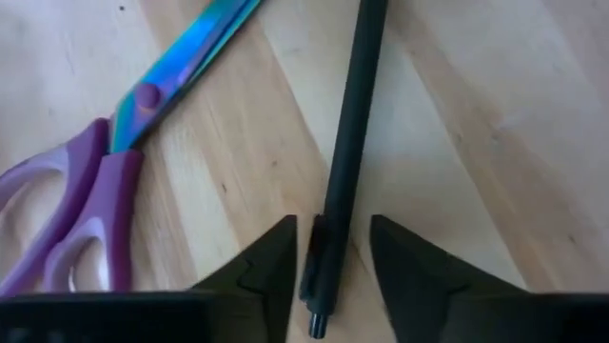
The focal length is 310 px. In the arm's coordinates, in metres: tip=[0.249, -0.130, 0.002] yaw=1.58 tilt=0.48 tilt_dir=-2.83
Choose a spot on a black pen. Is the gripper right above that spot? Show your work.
Black pen: pixel (344, 162)
Going straight down, the gripper lands at: (335, 228)
Error right in the image ≈ 0.004 m
Error up in the image ≈ 0.023 m
Image right, in the arm's axes = (cos(yaw), sin(yaw)) = (cos(1.58), sin(1.58)) = (-0.009, 1.000)
Image up, in the arm's axes = (-sin(yaw), cos(yaw)) = (-1.000, -0.009)
Move = error right × image right + error up × image up = 0.004 × (-0.009, 1.000) + 0.023 × (-1.000, -0.009) = (-0.023, 0.004) m
New position = tip + move = (0.249, -0.130) + (-0.023, 0.004) = (0.226, -0.126) m
Length of the move = √((-0.023)² + 0.004²) = 0.023 m
Lined up (within 0.02 m)? 0.023 ≥ 0.02, so no
